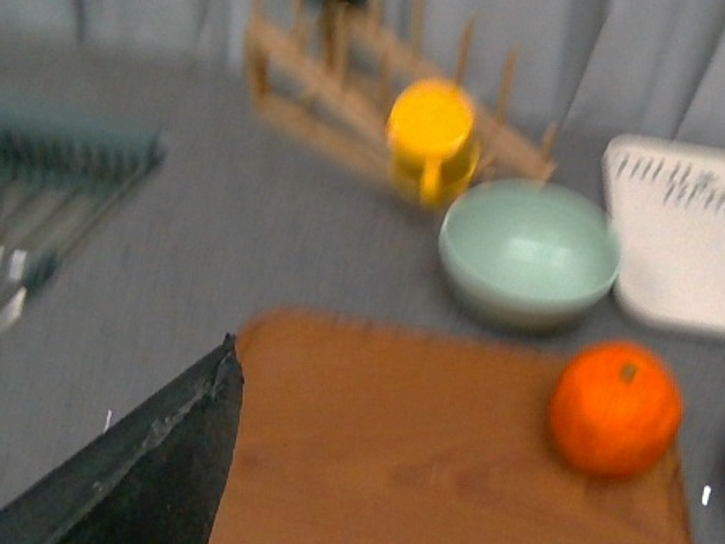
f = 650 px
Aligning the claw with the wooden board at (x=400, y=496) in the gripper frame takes 1.3 inches left and 9.5 inches down.
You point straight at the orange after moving 3.4 inches right and 7.3 inches down.
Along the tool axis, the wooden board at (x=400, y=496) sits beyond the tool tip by 6.9 inches.
